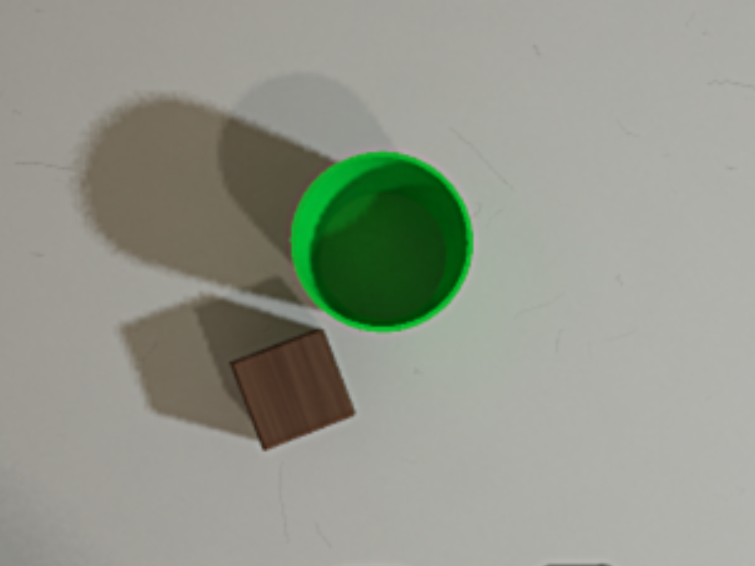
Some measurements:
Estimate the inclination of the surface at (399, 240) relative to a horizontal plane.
0 deg.
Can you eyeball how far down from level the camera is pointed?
86 deg.
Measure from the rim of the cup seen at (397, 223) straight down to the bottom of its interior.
55 millimetres.
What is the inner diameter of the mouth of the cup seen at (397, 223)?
57 millimetres.
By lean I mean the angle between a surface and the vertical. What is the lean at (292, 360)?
90 deg.
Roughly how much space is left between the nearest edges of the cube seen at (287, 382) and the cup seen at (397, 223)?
6 millimetres.
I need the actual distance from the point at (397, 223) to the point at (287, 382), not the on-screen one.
77 millimetres.
